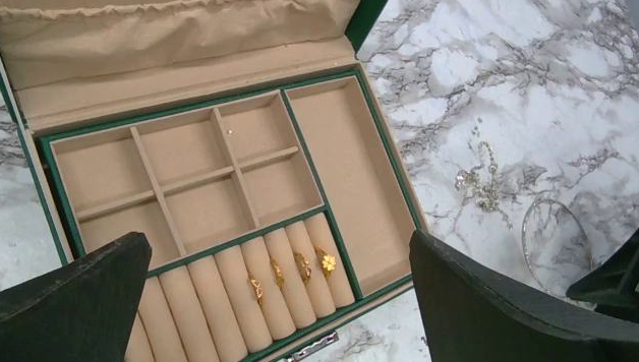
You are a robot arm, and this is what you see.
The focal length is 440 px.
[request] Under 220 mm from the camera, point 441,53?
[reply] no
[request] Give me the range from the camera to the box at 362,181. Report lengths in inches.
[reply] The box at 362,181 sits about 13 in away.
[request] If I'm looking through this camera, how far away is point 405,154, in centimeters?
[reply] Maybe 41 cm.
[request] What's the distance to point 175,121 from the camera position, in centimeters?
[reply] Estimated at 26 cm.
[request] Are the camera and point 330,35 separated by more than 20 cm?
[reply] yes
